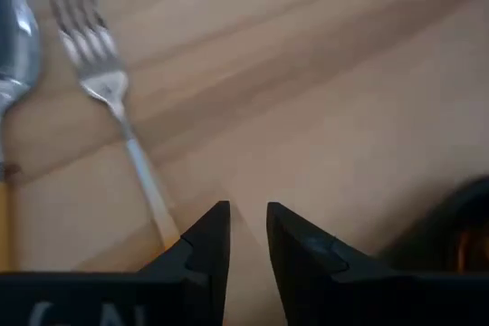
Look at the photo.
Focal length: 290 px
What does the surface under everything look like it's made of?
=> It looks like wood, with light brown tones and darker bands of grain.
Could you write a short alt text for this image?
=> Black gripper jaws above a wood-look tabletop with cutlery on the left and a dark round object at the right edge.
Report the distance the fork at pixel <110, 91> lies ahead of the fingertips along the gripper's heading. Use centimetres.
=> 4.6
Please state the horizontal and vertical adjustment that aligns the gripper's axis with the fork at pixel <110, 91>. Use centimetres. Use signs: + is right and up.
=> (-6.5, +4.1)
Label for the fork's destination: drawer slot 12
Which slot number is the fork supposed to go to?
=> Drawer slot 12
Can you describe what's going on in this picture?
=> A robot gripper's black jaws reach in from the bottom edge over a light brown, wood-look surface. A fork lies on the left beside a partly visible spoon-like utensil, and a dark rounded object is cut off at the right edge. The view is a bit blurry.
